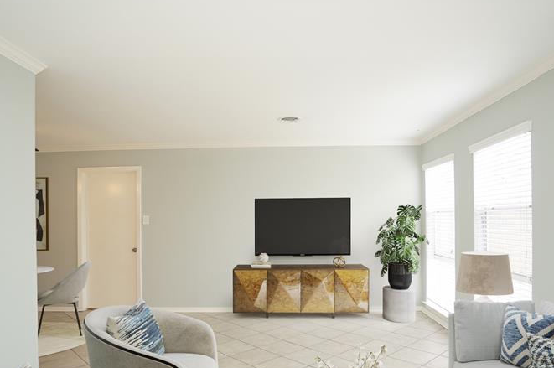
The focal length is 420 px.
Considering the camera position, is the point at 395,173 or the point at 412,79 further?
the point at 395,173

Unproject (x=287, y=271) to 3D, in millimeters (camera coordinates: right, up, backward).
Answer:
(154, -1210, -5753)

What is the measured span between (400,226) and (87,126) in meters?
4.20

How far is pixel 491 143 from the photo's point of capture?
157 inches

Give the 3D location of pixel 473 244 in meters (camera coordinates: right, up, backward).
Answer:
(2.07, -0.64, -4.35)

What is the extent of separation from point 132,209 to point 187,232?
993 millimetres

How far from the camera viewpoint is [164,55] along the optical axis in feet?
10.2

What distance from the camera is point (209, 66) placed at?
3.29m

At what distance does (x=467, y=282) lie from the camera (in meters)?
2.94

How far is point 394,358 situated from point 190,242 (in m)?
3.51

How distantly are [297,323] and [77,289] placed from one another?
273cm

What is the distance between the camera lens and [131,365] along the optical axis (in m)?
2.36

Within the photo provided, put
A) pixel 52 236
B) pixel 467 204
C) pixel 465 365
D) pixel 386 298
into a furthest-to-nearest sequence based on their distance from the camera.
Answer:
1. pixel 52 236
2. pixel 386 298
3. pixel 467 204
4. pixel 465 365

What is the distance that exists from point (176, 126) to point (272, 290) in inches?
98.3

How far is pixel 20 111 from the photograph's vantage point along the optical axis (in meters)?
3.12

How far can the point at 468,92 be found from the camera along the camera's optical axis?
389cm

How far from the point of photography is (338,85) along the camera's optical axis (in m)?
3.69

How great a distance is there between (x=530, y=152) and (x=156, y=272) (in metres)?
5.12

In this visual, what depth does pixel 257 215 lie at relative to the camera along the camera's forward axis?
6296 millimetres

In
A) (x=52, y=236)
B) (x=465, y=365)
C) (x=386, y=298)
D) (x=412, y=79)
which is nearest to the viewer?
(x=465, y=365)

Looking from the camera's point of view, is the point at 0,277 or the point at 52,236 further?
the point at 52,236

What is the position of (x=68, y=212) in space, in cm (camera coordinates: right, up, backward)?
(-319, -46, -662)

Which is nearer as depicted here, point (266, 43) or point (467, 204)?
point (266, 43)
